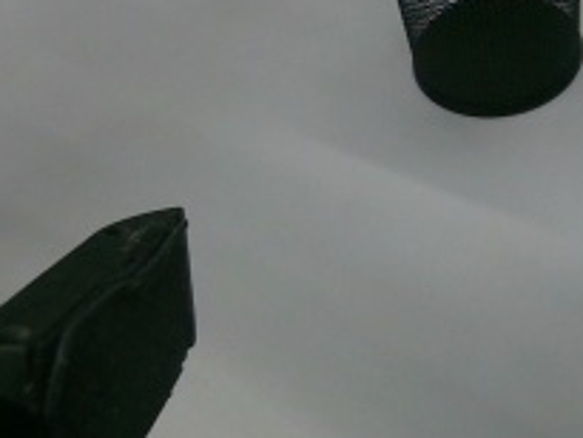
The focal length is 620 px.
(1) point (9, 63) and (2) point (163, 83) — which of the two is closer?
(2) point (163, 83)

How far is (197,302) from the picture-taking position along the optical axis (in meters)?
0.269

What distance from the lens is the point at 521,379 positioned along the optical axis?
0.664 feet

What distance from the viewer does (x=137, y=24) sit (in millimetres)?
405

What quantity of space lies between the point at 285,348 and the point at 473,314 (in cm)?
7.2

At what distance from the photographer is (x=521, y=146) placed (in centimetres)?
25.5

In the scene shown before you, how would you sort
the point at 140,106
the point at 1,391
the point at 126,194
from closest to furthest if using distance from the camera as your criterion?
the point at 1,391 < the point at 126,194 < the point at 140,106

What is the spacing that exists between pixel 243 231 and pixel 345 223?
4.7 centimetres

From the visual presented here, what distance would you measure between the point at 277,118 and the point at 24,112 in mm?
160

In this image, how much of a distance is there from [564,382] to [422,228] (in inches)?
3.26

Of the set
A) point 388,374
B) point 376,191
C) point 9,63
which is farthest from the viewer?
point 9,63

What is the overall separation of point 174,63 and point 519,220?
0.223 m

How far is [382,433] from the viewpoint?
21.0cm

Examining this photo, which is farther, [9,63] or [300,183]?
[9,63]

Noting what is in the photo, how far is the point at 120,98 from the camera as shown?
1.199 feet

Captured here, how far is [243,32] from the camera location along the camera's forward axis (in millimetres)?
367

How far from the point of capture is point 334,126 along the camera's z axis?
30.0cm

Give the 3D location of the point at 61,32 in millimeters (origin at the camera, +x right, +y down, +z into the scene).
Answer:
(-145, -120, 426)

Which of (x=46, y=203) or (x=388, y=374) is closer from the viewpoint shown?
(x=388, y=374)

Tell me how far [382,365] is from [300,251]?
64 mm

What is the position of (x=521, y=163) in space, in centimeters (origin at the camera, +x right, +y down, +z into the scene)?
(9.8, -2.3, 25.0)

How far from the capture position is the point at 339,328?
0.782 feet

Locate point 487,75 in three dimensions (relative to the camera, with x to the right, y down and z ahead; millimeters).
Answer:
(83, -61, 252)
